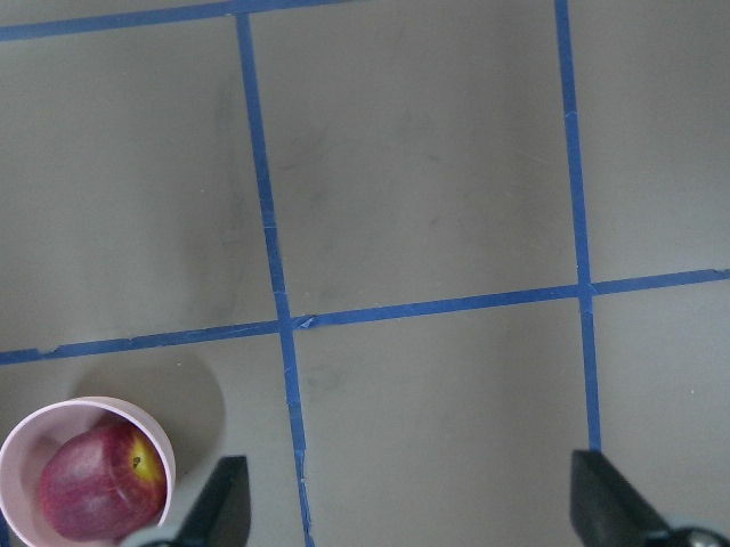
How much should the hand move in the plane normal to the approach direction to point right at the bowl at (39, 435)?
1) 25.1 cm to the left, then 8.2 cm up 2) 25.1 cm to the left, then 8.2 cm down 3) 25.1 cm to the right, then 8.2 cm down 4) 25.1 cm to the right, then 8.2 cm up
2
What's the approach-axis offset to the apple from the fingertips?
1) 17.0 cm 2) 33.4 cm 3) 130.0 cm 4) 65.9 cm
1
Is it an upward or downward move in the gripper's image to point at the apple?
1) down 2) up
1
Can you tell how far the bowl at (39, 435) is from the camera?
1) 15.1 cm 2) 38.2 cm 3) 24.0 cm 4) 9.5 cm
2
